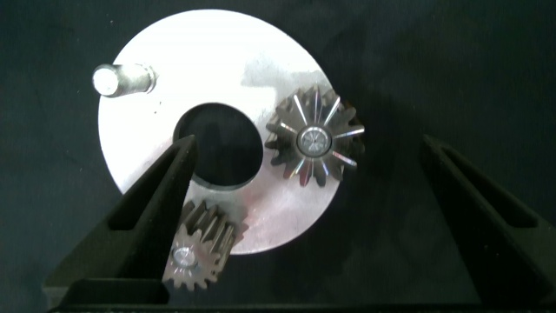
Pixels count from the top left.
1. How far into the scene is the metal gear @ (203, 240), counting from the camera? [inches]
around 6 inches
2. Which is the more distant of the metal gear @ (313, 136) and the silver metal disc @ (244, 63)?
the silver metal disc
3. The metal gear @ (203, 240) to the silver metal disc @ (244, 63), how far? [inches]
around 4 inches
